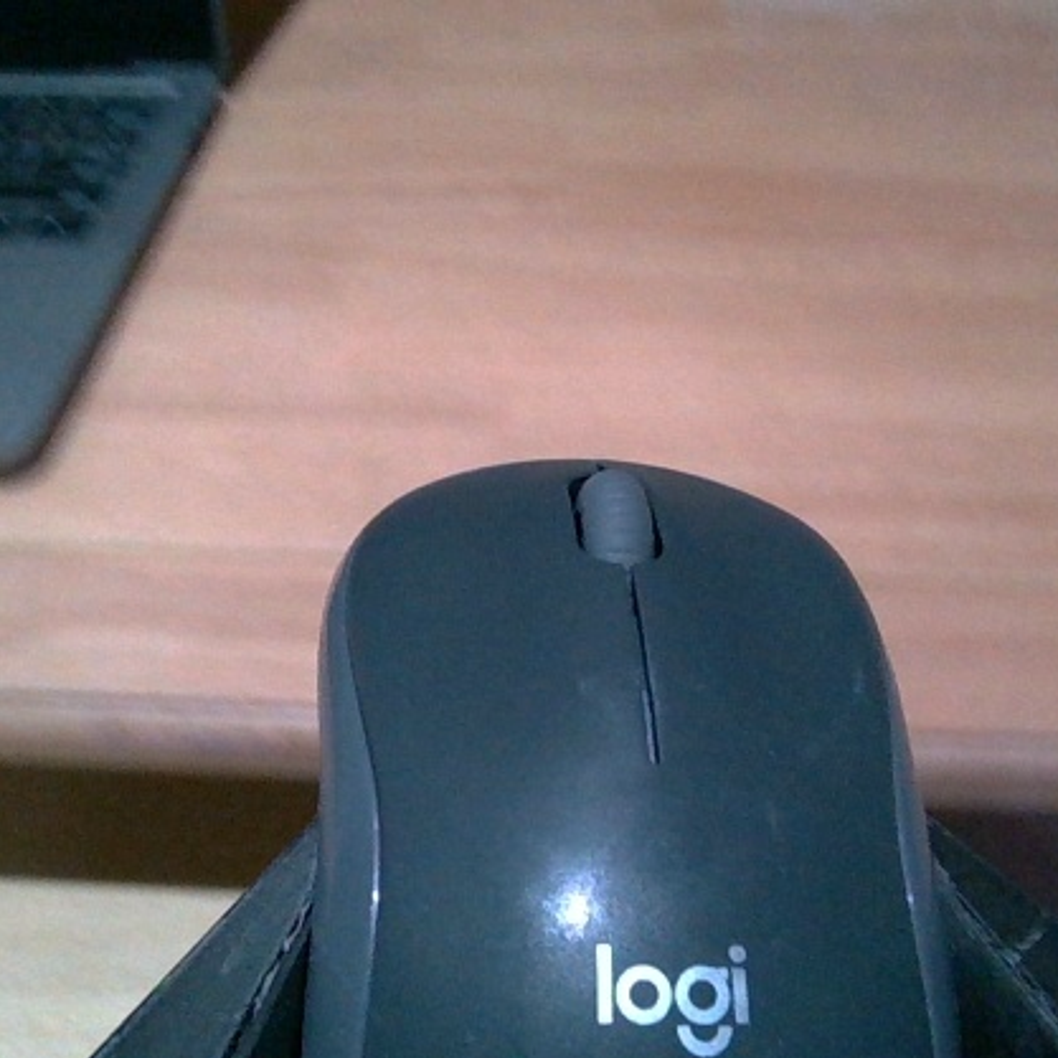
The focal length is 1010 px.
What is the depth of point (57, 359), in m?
0.246
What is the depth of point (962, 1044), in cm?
8.0
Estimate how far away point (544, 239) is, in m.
0.306
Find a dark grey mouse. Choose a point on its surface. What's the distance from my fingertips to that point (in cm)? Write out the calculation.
Where the fingertips would meet: at (605, 848), depth ≈ 10.0 cm
Dark grey mouse: at (630, 970), depth ≈ 7.3 cm
Ahead = object depth − fingertip depth = 7.3 − 10.0 = -2.7 cm
Right of the fingertips ≈ 0.0 cm
Down from the fingertips ≈ 0.3 cm
Total distance = √(ahead² + right² + down²) = √((-2.7)² + 0.0² + 0.3²) = 2.7 cm
